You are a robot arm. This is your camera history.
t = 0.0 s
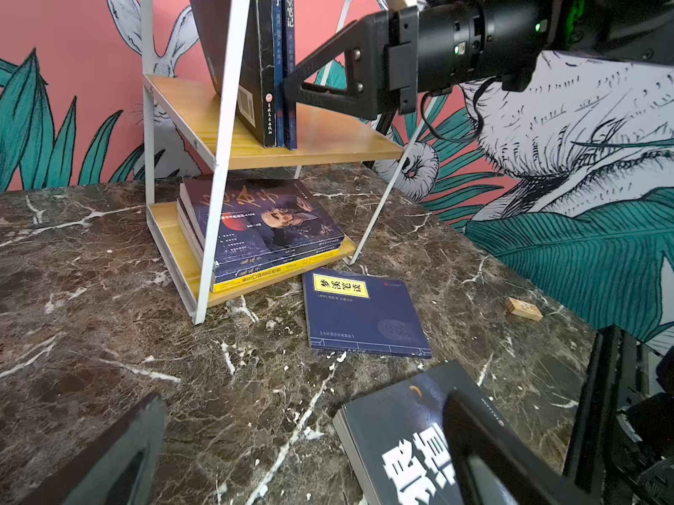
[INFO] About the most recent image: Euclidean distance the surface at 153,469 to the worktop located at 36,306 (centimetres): 33.7
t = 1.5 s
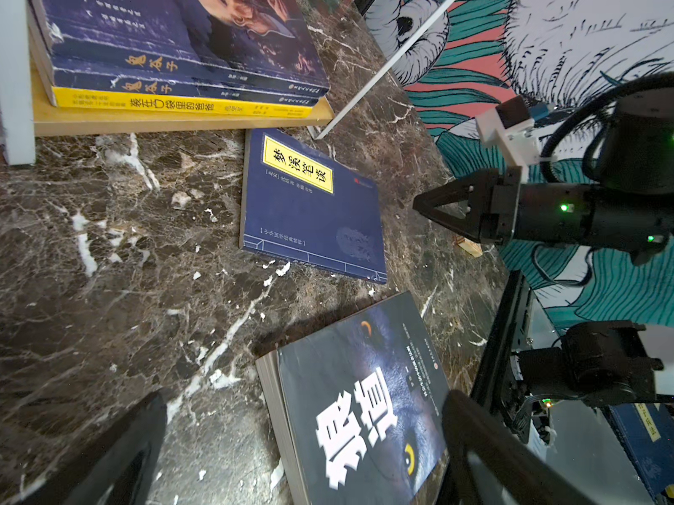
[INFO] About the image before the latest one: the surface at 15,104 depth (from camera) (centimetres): 32.7
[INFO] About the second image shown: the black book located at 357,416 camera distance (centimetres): 23.6
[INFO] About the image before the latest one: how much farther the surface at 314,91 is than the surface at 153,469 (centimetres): 15.3
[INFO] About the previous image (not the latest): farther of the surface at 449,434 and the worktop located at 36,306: worktop located at 36,306
